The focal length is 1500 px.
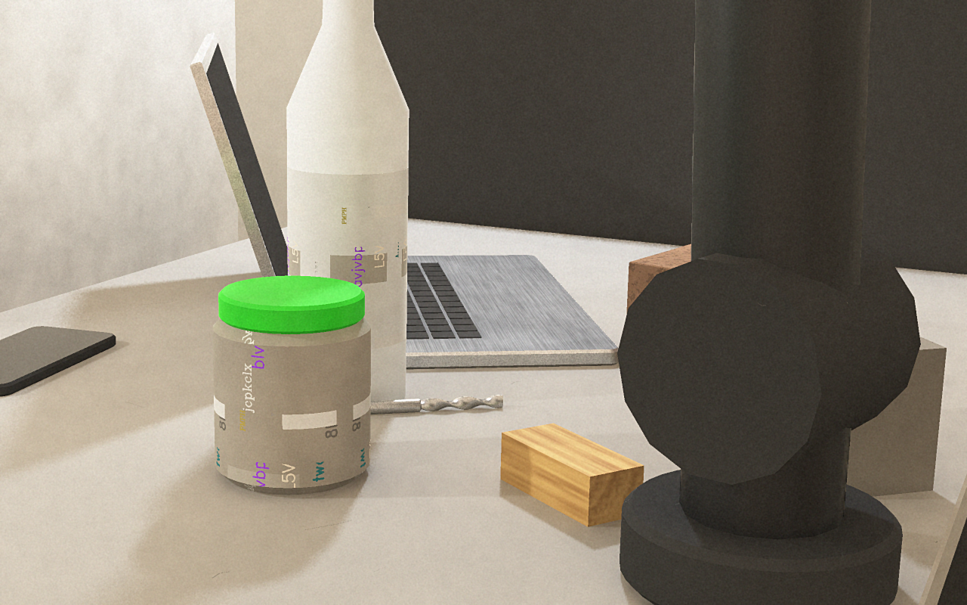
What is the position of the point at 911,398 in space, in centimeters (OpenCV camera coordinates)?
(23.1, 5.2, 80.7)

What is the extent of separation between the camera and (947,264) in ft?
4.607

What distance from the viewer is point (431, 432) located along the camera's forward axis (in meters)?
0.904

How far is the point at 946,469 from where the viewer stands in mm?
860

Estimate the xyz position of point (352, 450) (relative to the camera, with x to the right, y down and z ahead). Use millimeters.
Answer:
(-70, 79, 802)

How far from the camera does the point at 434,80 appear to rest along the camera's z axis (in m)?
1.578

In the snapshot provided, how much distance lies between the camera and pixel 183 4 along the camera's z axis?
1591mm

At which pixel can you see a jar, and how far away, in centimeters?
(291, 384), 77.5 centimeters

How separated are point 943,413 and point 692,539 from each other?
375 millimetres

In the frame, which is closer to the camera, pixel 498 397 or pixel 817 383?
pixel 817 383

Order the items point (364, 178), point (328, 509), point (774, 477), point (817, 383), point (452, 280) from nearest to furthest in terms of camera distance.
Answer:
point (817, 383) → point (774, 477) → point (328, 509) → point (364, 178) → point (452, 280)

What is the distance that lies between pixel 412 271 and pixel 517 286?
10.1cm

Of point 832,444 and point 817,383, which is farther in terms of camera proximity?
point 832,444

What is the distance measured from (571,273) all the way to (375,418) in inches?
18.50

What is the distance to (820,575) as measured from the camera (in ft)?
2.082

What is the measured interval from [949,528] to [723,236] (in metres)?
0.239

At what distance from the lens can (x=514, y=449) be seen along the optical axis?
0.811 m

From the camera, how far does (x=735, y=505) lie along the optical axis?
2.162ft

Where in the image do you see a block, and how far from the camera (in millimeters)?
(569, 473), 769 millimeters
